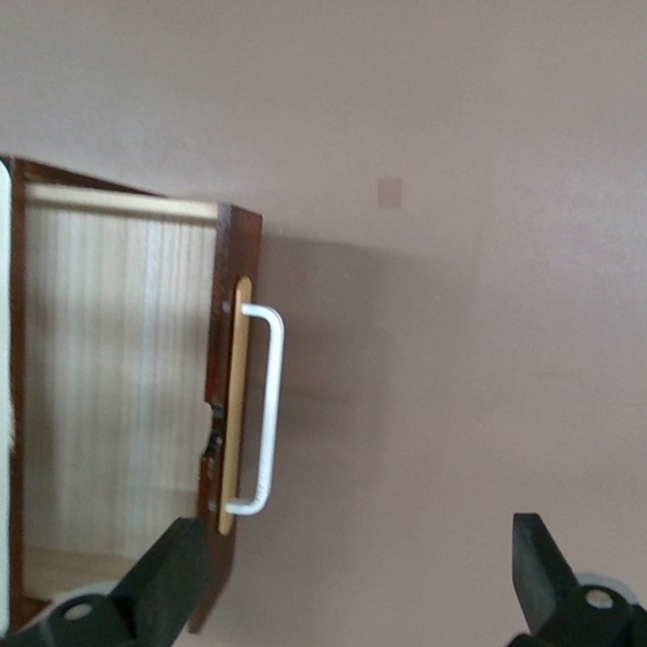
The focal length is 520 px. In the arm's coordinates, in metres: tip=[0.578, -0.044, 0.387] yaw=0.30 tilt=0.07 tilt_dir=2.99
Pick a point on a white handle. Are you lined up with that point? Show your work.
White handle: pixel (237, 506)
Spot straight below the gripper: (403, 331)
Gap right in the image ≈ -0.131 m
Gap up in the image ≈ -0.127 m
Image right, in the arm's axes = (cos(yaw), sin(yaw)) = (cos(0.30), sin(0.30)) = (0.955, 0.296)
Image up, in the arm's axes = (-sin(yaw), cos(yaw)) = (-0.296, 0.955)
Move = gap right × image right + gap up × image up = -0.131 × (0.955, 0.296) + (-0.127) × (-0.296, 0.955) = (-0.088, -0.160) m
New position = tip + move = (0.578, -0.044) + (-0.088, -0.160) = (0.490, -0.204) m
Length of the move = √((-0.088)² + (-0.160)²) = 0.183 m
Lined up (within 0.02 m)? 0.183 ≥ 0.02, so no
